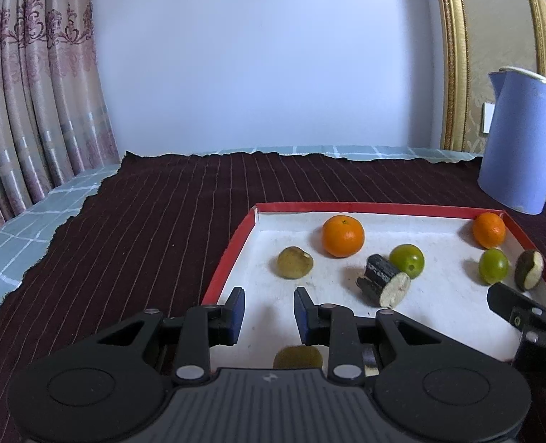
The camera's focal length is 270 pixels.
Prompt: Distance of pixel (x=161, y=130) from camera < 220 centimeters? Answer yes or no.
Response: Yes.

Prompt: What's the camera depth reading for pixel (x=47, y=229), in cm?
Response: Approximately 36.1 centimeters.

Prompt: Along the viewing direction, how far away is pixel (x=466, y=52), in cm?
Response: Approximately 45.1 centimeters.

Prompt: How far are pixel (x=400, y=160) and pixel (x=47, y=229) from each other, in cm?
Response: Approximately 66.8 centimeters.

